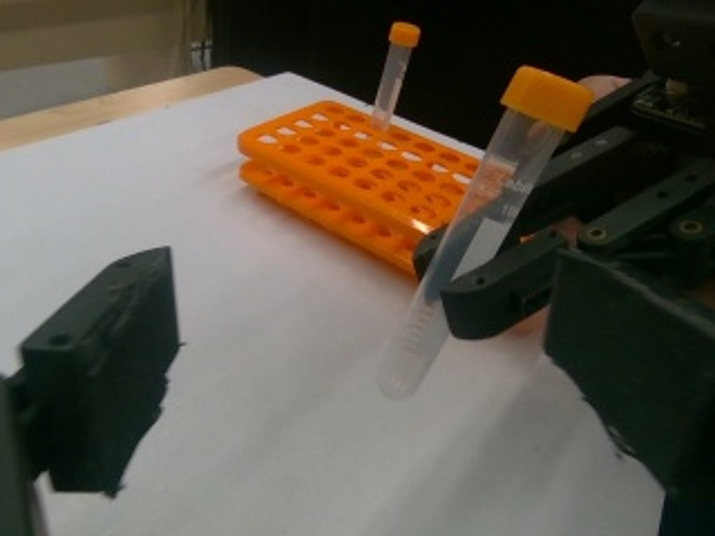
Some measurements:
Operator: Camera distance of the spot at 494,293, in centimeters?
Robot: About 14.4 centimeters from the camera.
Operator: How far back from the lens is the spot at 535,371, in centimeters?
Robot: Around 29.5 centimeters.
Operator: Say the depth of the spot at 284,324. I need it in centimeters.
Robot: Its depth is about 28.7 centimeters.
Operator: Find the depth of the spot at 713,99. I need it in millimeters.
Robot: The spot at 713,99 sits about 166 millimeters away.
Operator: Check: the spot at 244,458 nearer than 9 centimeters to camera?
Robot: no
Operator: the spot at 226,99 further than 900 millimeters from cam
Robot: no
